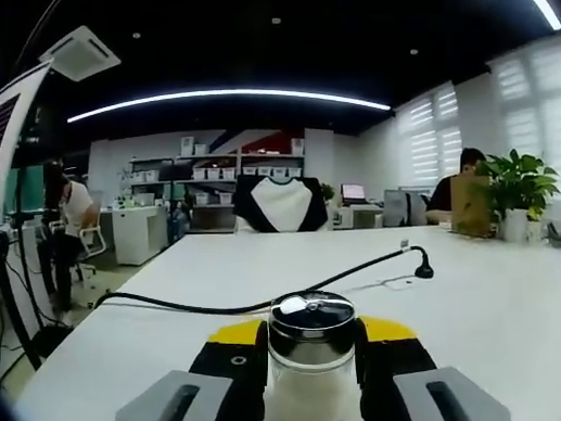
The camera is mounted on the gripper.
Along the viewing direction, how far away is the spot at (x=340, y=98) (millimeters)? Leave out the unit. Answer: 3402
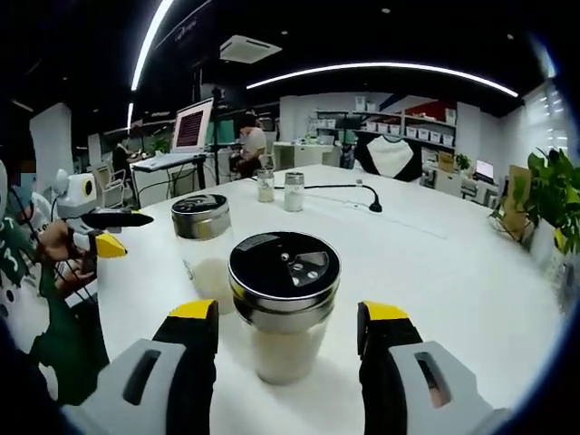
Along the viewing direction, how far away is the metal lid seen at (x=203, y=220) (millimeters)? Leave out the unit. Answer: 139
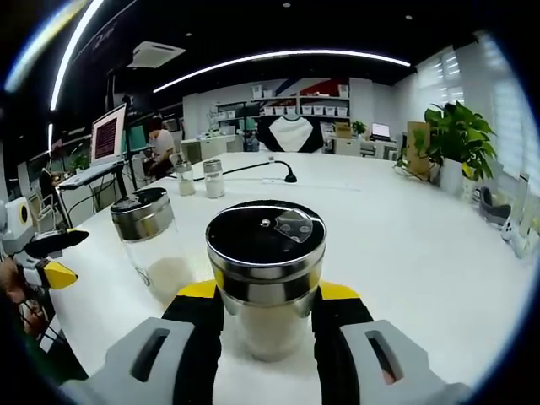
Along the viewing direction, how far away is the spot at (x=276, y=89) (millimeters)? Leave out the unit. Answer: 4421
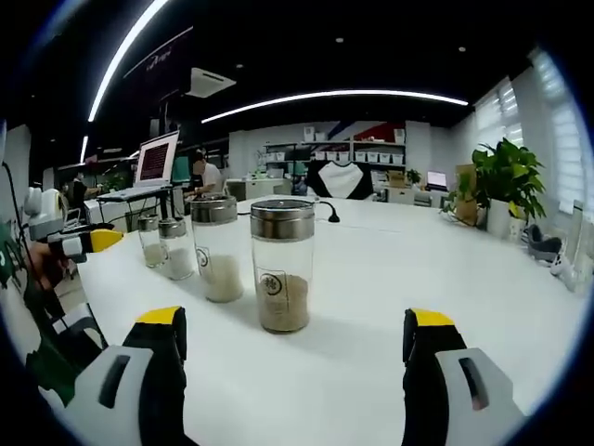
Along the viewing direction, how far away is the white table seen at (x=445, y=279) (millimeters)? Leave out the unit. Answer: 237
